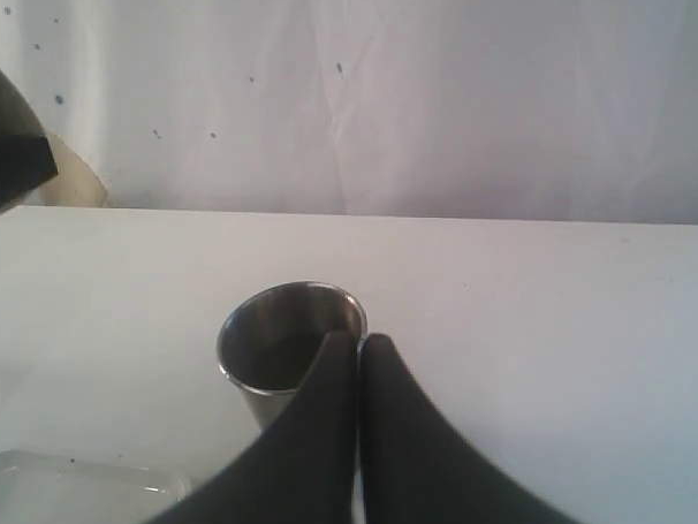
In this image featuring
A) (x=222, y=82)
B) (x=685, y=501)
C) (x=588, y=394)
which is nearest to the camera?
(x=685, y=501)

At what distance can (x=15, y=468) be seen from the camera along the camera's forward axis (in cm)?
46.2

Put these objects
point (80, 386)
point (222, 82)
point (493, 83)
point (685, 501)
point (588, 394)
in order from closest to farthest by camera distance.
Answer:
point (685, 501), point (588, 394), point (80, 386), point (493, 83), point (222, 82)

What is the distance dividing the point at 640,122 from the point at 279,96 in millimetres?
396

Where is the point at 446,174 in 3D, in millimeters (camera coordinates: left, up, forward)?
(-116, 105, 674)

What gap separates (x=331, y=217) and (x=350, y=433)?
24.32 inches

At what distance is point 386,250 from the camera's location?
621mm

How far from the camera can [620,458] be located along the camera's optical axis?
1.261ft

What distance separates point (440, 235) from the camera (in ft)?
2.067

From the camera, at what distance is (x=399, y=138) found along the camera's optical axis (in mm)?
662

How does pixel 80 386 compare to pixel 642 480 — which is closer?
pixel 642 480

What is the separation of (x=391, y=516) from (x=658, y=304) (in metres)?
0.505

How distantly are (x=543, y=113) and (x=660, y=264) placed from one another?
193mm

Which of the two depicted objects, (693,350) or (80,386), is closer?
(693,350)

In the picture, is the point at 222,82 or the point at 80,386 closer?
the point at 80,386

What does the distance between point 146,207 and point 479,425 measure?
59.4cm

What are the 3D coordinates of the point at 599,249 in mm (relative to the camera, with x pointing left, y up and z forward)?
(-249, 13, 567)

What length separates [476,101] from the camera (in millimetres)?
613

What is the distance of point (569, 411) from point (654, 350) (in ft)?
0.312

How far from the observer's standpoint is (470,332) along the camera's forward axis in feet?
1.641

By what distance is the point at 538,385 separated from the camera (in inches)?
17.45

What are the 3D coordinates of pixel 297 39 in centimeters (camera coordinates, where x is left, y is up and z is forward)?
(5.7, 24.7, 62.2)

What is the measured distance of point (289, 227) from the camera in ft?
2.273
